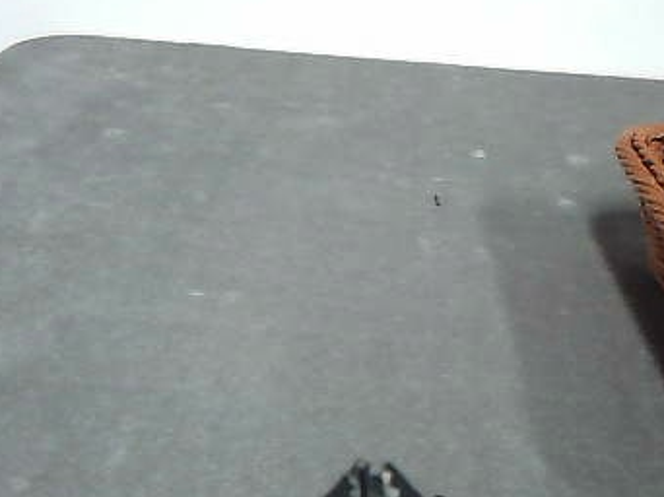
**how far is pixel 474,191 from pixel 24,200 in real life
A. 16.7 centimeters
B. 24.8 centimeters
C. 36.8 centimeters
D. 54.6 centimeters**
B

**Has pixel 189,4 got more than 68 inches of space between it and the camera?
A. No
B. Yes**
A

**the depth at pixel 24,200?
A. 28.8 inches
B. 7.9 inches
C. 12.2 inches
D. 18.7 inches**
D

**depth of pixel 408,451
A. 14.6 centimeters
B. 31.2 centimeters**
B

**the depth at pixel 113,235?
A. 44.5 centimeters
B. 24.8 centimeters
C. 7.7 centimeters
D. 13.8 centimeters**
A

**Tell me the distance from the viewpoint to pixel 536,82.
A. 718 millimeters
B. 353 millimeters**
A

